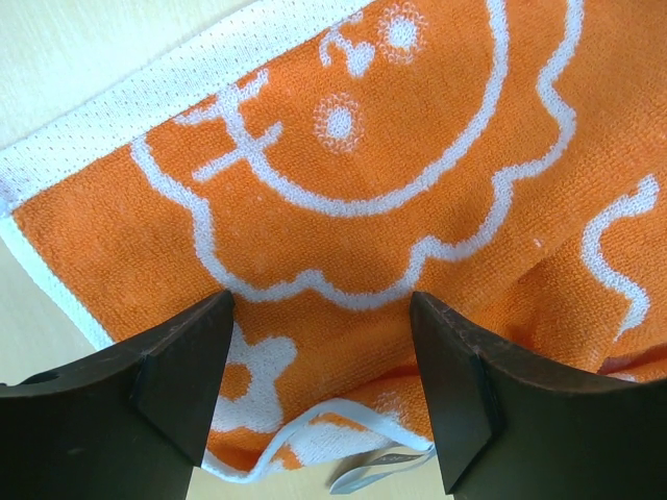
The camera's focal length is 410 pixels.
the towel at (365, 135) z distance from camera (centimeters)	14
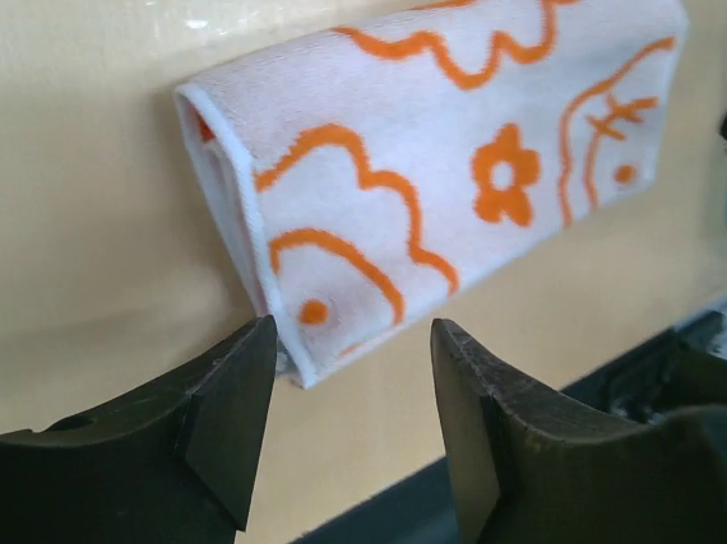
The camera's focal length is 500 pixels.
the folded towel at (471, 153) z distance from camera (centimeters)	22
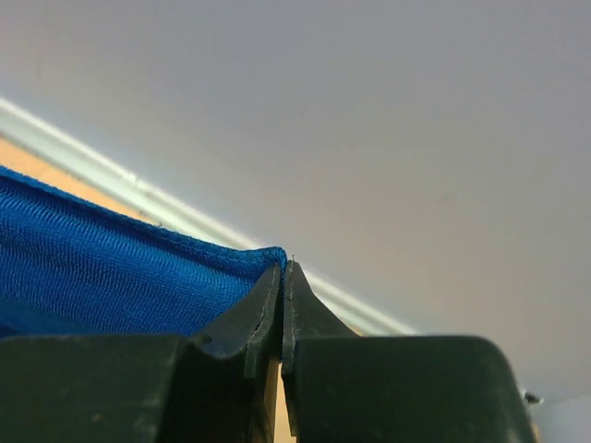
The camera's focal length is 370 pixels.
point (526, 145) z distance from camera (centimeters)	26
